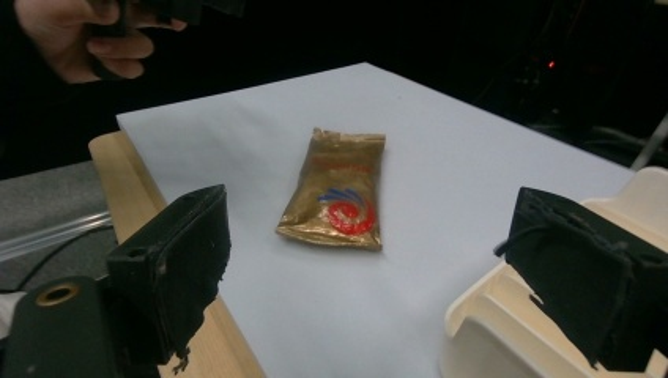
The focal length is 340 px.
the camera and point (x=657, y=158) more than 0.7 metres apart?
yes
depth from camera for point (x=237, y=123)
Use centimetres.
50.1 centimetres
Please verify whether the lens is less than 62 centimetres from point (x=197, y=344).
yes
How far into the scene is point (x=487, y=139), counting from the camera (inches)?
19.2 inches
